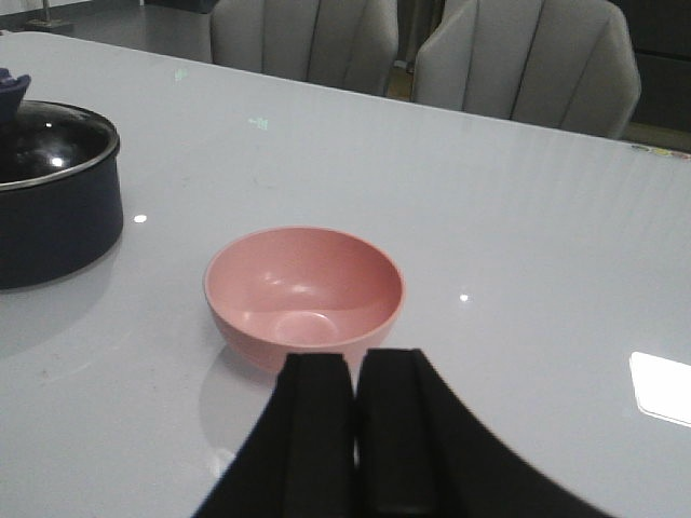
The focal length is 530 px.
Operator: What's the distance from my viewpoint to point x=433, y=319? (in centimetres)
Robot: About 42 cm
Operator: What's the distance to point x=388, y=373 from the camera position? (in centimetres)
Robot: About 11 cm
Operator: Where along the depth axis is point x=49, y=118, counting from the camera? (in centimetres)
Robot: About 44 cm
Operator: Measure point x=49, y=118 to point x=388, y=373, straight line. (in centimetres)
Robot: About 44 cm
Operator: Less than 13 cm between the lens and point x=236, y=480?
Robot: Yes
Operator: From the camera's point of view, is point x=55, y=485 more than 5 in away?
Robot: Yes
